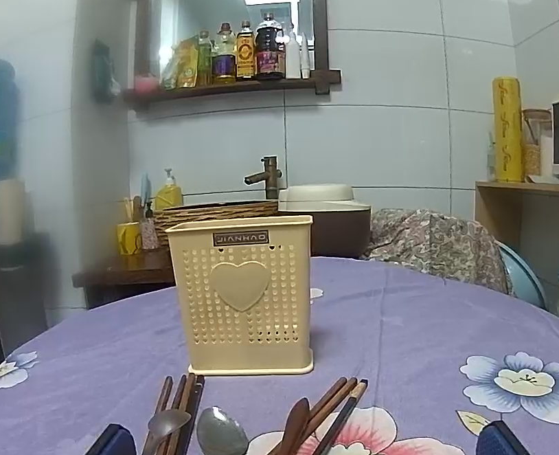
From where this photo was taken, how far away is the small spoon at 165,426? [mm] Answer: 304 mm
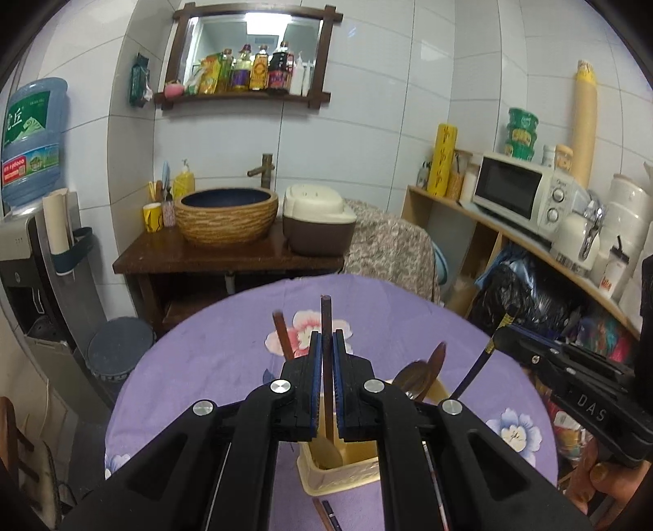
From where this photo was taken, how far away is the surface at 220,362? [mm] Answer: 376 mm
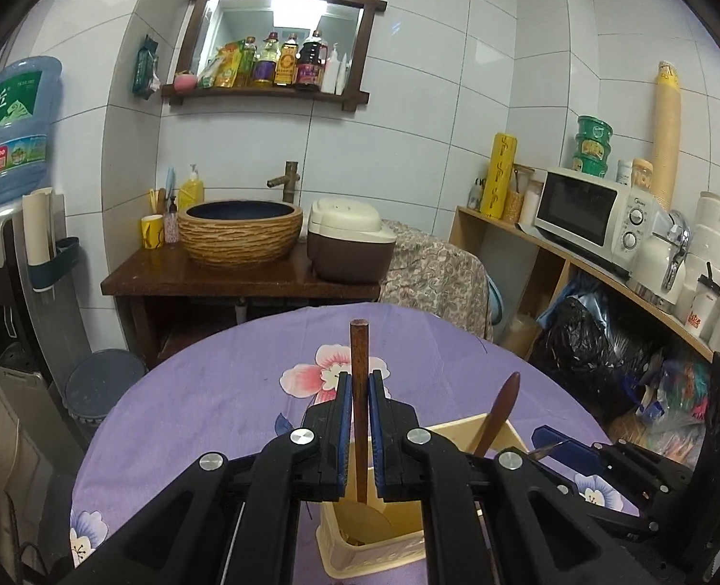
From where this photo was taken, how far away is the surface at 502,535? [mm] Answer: 44 mm
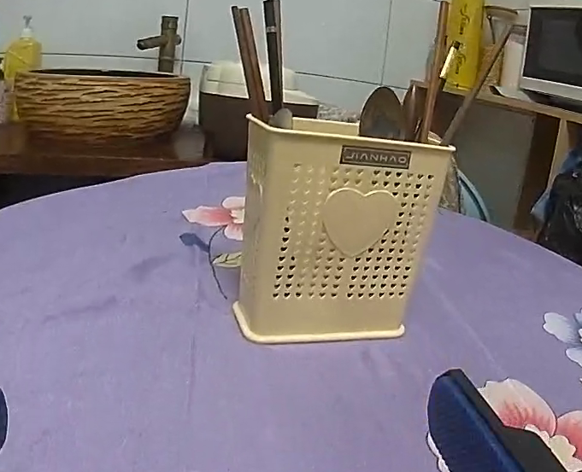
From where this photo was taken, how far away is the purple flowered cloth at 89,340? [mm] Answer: 334 mm
